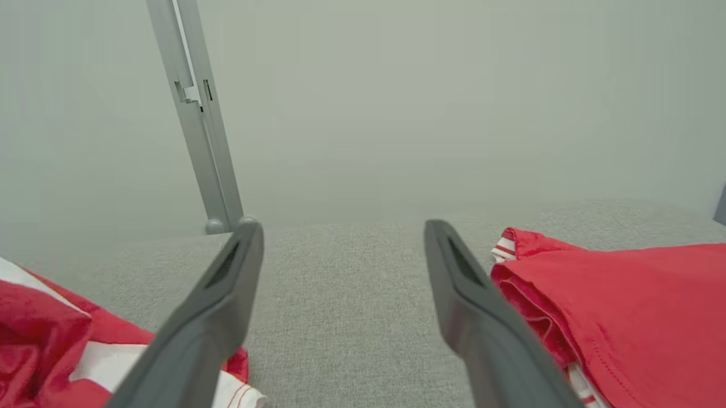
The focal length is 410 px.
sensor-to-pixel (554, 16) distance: 662 mm
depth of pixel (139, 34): 629 mm
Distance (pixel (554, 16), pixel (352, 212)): 465 mm
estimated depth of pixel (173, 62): 651 mm
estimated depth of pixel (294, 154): 732 mm
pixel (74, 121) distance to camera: 681 mm
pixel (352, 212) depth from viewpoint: 783 mm
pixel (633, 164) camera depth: 776 mm
